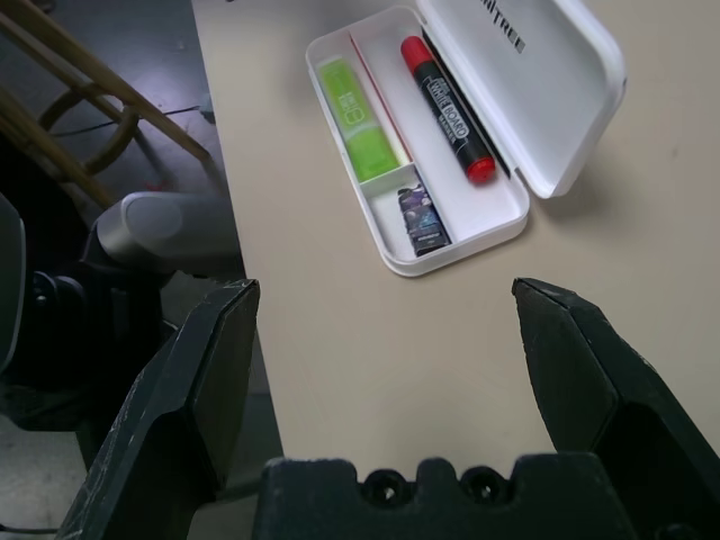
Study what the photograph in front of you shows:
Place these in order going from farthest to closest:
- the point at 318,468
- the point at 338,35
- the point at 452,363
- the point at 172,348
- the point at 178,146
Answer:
the point at 178,146 → the point at 338,35 → the point at 452,363 → the point at 172,348 → the point at 318,468

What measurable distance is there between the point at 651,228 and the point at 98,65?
3.803 feet

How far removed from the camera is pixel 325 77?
1.017 ft

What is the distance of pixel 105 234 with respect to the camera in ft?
1.46

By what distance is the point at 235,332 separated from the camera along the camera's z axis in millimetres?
103

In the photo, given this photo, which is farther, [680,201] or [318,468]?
[680,201]

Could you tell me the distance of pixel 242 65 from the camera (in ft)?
1.17

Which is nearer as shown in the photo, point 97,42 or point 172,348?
point 172,348

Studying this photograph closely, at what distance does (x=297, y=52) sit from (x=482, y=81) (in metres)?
0.16

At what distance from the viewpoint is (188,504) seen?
0.268 feet

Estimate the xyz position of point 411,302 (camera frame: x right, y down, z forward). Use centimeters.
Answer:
(3.3, 1.8, 24.7)

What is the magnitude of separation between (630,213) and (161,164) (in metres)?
1.35

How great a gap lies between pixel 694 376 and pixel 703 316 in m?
0.03

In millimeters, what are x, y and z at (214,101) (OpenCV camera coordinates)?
(-109, -132, 347)

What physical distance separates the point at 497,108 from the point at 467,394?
163 millimetres

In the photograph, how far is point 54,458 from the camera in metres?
1.06

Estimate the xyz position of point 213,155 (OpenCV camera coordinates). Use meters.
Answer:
(-0.411, -0.334, 1.303)

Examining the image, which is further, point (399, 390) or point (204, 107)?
point (204, 107)

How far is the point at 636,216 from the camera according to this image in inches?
9.33

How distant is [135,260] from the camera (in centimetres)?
44.3

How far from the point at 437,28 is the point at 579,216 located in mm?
156

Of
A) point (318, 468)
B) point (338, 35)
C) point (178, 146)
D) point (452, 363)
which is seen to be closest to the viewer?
point (318, 468)

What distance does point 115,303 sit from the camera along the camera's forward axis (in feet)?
1.31
